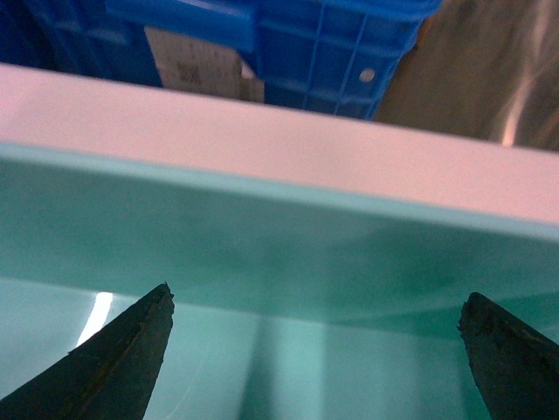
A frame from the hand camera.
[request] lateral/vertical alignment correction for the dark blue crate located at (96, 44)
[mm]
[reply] 165 millimetres left, 51 millimetres up.
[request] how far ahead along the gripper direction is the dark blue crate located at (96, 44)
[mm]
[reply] 235 millimetres.
